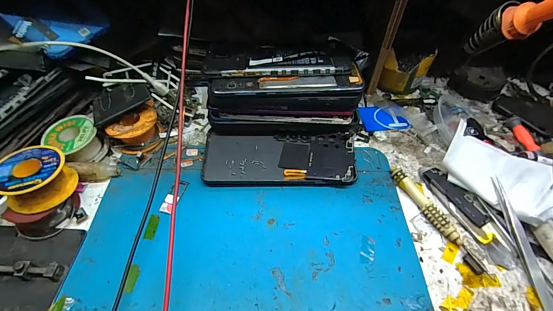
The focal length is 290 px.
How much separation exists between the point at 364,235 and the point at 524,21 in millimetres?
264

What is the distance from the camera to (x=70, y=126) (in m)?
0.31

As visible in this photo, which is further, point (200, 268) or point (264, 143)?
point (264, 143)

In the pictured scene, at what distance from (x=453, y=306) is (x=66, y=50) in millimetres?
434

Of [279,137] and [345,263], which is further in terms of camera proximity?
[279,137]

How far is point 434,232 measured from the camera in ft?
0.90

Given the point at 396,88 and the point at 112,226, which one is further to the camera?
the point at 396,88

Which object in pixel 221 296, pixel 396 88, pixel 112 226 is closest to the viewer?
pixel 221 296

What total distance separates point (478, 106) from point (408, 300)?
0.964 feet

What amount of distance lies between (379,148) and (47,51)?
14.43 inches

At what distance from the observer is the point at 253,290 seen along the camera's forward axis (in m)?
0.24

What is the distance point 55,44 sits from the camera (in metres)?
0.30

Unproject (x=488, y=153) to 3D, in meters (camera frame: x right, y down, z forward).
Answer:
(0.221, -0.002, 0.300)

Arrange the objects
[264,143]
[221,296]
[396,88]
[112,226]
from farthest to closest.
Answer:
[396,88], [264,143], [112,226], [221,296]

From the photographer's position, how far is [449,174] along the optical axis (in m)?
0.30

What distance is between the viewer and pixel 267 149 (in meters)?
0.33

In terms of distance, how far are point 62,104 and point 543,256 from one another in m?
0.51

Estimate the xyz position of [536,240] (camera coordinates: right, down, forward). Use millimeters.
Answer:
(242, 79, 266)

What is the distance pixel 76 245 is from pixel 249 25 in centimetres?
30.7

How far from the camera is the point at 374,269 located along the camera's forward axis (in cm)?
25.1

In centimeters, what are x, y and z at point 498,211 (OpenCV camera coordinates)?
(21.7, 5.5, 28.0)

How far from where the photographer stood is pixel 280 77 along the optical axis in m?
0.30

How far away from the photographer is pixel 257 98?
0.30 metres
